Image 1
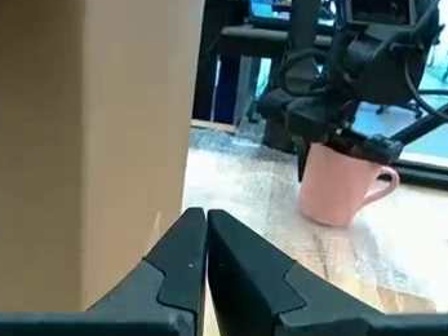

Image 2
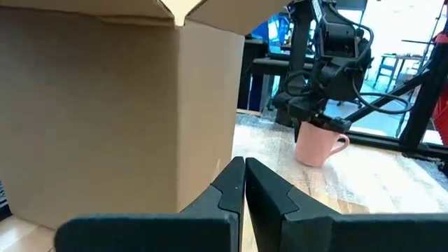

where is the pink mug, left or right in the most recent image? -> Right
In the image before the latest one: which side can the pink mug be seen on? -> Right
